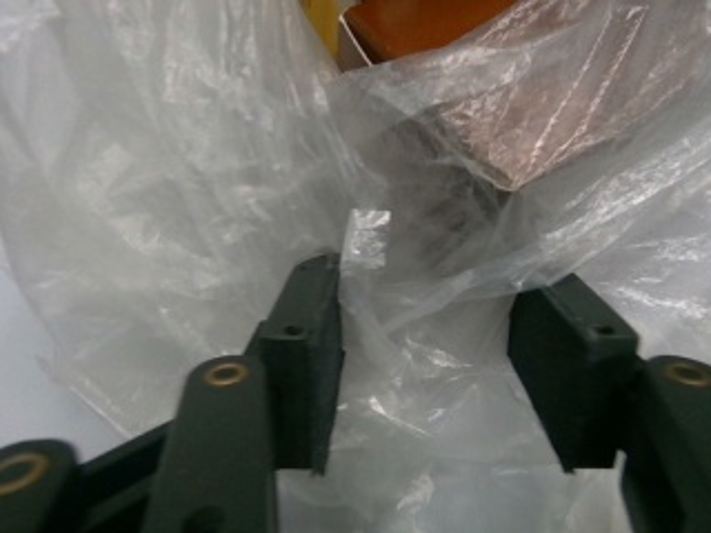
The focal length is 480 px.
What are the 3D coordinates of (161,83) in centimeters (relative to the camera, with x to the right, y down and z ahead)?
(-5.5, -5.2, 13.9)

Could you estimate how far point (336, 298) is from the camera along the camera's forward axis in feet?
0.306

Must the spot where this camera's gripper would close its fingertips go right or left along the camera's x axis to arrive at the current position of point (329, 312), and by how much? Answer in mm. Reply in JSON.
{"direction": "left", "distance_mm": 20}

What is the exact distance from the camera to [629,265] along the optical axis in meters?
0.094

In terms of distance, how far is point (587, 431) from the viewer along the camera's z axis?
0.074 metres

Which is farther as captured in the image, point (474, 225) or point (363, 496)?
point (363, 496)

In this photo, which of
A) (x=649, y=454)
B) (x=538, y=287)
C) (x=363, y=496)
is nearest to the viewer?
(x=649, y=454)

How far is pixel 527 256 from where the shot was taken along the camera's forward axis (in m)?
0.088

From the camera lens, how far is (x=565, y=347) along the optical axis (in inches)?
3.02

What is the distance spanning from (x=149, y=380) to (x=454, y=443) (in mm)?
77

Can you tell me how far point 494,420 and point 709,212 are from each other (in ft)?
0.205

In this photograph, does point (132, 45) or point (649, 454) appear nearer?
point (649, 454)

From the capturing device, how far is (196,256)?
12.9cm

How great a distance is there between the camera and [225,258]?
126 millimetres

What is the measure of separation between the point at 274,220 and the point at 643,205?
79mm

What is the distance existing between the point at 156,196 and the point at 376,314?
76 millimetres

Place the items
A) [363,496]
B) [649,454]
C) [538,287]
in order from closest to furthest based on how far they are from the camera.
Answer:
[649,454] → [538,287] → [363,496]

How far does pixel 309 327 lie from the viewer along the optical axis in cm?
7.7

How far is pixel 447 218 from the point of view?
3.48 inches

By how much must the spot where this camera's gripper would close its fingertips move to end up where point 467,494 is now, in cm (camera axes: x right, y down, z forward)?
(1.2, 4.7, 0.0)

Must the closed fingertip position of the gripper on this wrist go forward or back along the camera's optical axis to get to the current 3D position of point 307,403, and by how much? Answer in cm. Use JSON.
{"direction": "back", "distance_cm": 3.7}

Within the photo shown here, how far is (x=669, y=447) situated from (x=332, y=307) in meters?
0.055

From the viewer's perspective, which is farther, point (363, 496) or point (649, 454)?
point (363, 496)

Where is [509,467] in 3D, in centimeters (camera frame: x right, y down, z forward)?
(3.7, 4.8, 11.2)

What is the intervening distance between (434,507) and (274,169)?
8.9 cm

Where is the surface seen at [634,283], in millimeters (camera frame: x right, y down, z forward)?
(57, 3, 96)

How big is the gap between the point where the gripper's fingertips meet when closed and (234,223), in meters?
0.051
